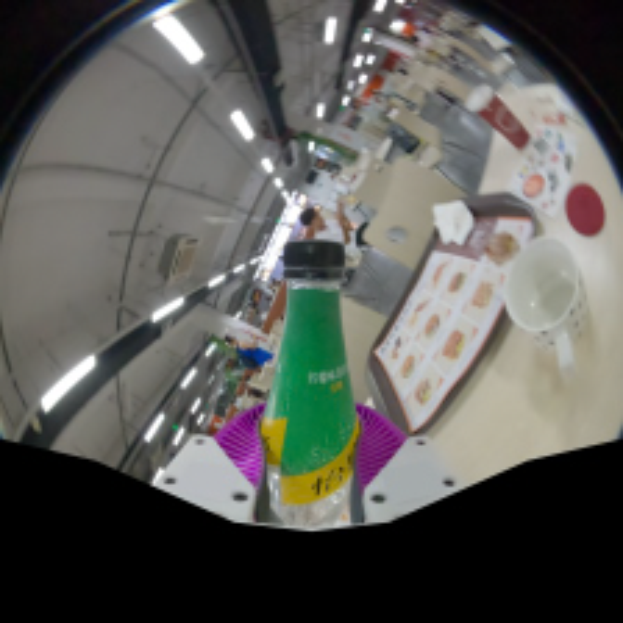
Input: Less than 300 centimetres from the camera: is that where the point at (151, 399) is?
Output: nope
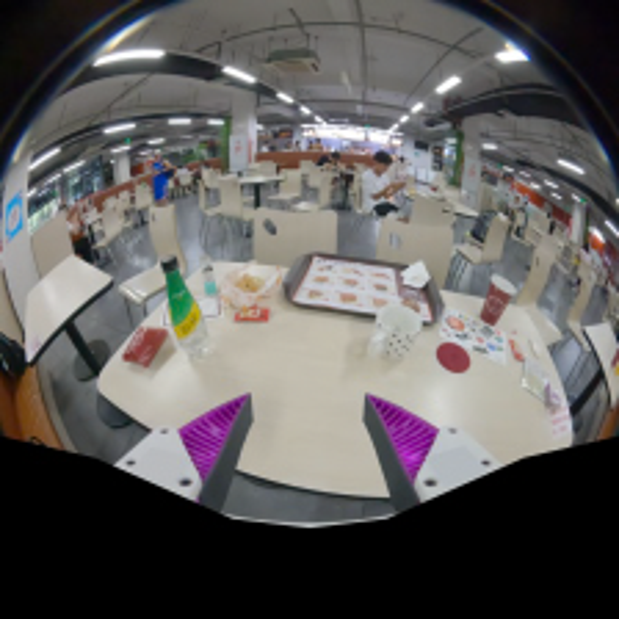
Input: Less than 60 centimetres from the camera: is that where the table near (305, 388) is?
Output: yep
